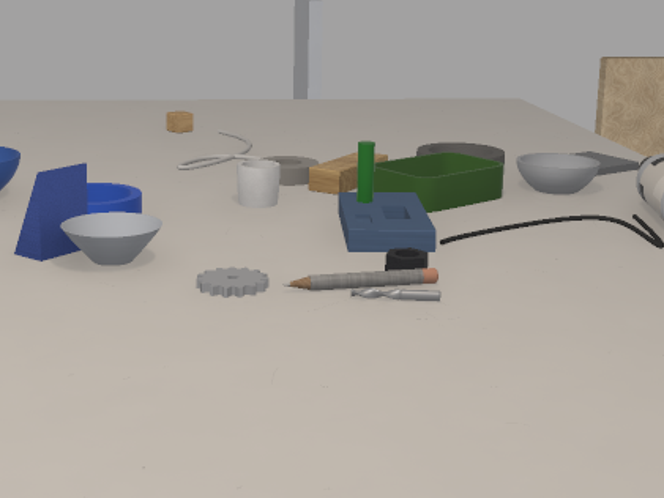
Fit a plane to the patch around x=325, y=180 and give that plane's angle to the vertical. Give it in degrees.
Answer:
0
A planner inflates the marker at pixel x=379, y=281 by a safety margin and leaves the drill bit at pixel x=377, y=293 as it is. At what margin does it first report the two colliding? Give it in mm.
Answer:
16
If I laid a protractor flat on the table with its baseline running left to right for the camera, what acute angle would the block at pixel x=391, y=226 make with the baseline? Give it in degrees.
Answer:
87
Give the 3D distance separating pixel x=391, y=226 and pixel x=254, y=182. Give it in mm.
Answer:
188
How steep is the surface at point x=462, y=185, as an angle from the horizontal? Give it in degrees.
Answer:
90
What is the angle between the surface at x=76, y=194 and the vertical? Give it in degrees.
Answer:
0
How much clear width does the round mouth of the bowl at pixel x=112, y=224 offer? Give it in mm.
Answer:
81
